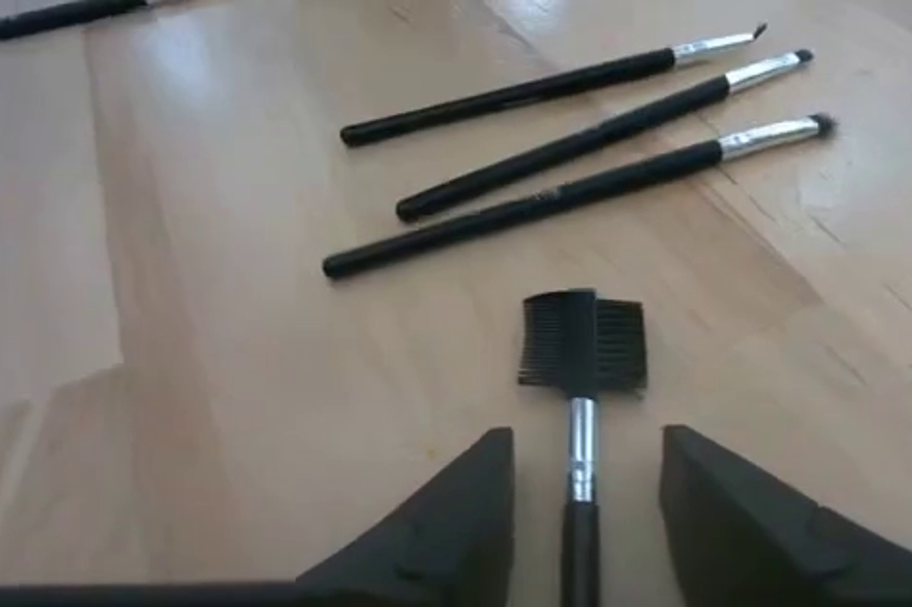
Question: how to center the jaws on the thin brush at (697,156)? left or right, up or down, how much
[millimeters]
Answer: 30 mm right, 46 mm up

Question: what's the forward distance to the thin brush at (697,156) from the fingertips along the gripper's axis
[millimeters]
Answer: 69 mm

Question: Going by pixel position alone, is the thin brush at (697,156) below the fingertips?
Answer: no

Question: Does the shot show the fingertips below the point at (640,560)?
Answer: no

